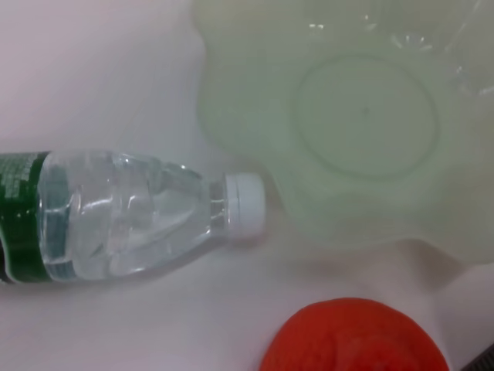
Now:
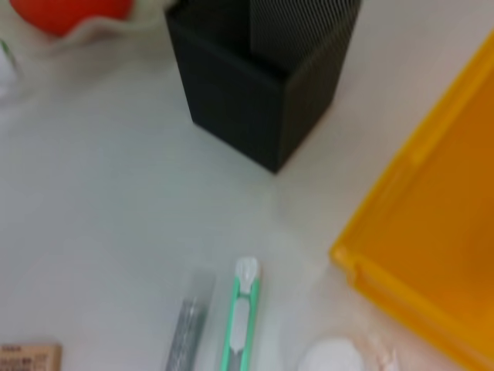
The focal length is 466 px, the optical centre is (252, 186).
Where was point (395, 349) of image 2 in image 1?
out of view
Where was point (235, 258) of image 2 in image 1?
out of view
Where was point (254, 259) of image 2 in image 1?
out of view
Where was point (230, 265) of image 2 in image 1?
out of view
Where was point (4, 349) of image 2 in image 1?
out of view
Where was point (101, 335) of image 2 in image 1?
out of view
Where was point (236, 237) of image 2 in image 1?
out of view
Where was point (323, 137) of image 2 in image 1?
out of view
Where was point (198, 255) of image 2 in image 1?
out of view
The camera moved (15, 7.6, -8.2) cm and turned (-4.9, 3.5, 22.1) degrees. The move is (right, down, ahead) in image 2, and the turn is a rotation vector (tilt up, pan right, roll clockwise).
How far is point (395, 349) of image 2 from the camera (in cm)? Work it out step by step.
Match in image 1: out of view, so can't triangulate
Depth ≈ 26.8 cm
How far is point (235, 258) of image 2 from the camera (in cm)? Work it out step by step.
Match in image 1: out of view, so can't triangulate
Depth ≈ 28.9 cm
